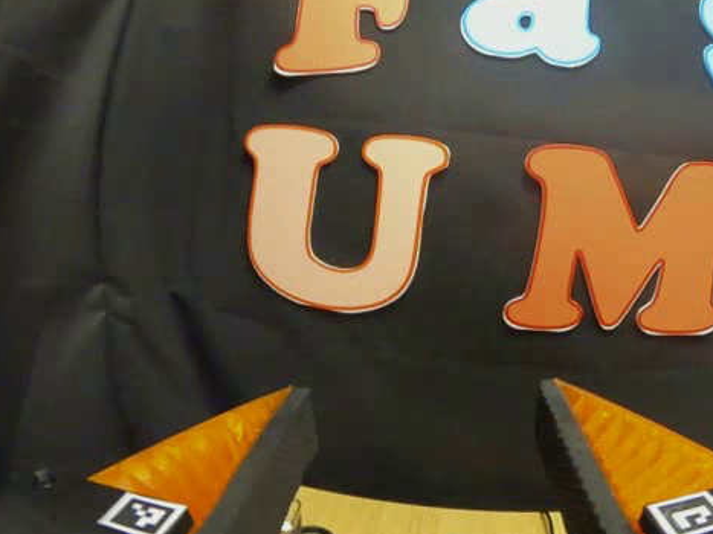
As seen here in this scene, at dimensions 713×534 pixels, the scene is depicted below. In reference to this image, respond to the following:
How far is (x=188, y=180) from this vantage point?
754 mm

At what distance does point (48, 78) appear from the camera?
56.4 centimetres

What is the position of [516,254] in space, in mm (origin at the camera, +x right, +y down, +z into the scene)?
(224, -16, 654)

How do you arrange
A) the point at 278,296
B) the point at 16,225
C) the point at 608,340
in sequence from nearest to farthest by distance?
the point at 16,225
the point at 608,340
the point at 278,296

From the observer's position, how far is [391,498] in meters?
0.728

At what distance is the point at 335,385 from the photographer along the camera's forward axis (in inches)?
28.89

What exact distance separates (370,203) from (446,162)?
0.425ft

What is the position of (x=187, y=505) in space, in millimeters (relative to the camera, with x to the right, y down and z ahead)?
(-39, 63, 93)

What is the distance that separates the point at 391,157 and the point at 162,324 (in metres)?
0.491

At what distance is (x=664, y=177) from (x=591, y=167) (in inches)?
4.68

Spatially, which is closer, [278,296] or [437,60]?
[437,60]

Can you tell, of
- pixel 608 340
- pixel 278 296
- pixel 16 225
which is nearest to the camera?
pixel 16 225

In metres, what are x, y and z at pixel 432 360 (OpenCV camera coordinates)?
(0.107, 0.159, 0.695)

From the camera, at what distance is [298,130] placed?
703 mm

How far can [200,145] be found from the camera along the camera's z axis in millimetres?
746

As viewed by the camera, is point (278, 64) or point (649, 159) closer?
point (649, 159)

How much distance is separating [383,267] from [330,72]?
34.9 cm

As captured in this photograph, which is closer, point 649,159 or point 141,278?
point 649,159

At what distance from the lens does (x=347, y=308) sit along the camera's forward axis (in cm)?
71.7

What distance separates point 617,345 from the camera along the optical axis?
2.083 feet

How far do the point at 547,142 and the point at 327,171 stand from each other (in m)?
0.327

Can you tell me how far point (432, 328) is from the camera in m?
0.691

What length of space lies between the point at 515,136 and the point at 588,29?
236mm
